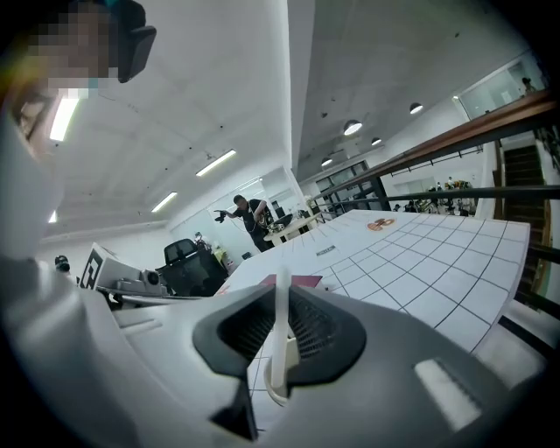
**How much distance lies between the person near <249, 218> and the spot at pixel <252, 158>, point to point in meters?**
approx. 2.72 m

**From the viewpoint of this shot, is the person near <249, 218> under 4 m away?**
yes

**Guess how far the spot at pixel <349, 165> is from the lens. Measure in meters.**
approx. 5.77 m

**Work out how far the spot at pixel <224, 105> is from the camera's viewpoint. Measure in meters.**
approx. 2.23 m

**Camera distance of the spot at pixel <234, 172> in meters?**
approx. 4.08 m

